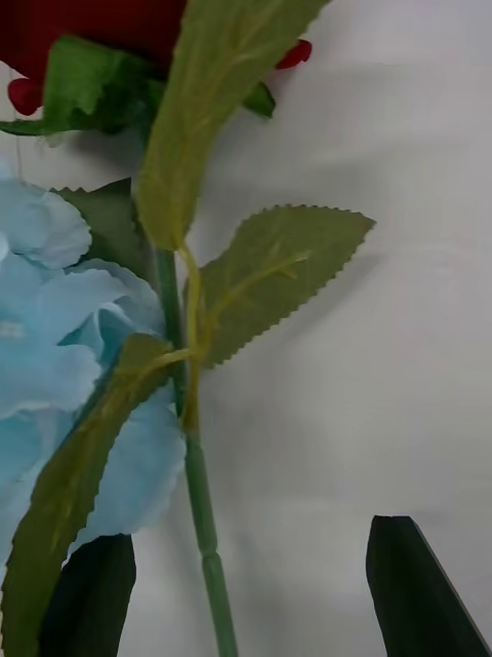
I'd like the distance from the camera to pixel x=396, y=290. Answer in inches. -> Close to 4.8 inches.
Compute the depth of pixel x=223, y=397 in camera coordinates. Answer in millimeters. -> The camera is 128 millimeters from pixel x=223, y=397.
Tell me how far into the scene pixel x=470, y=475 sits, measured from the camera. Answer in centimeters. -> The camera is 12.0 centimeters from pixel x=470, y=475.
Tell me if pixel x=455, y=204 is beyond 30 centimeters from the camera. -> no
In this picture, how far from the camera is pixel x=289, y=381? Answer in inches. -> 5.0 inches from the camera.
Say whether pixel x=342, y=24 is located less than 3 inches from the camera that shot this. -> no
